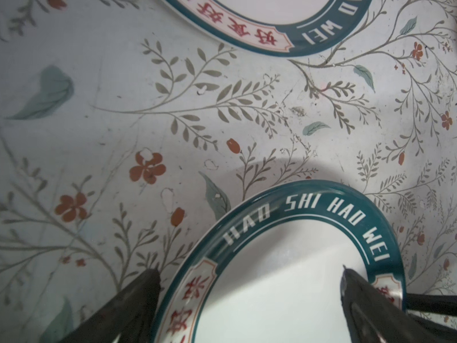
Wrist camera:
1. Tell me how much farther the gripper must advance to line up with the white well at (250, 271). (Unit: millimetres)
15 millimetres.
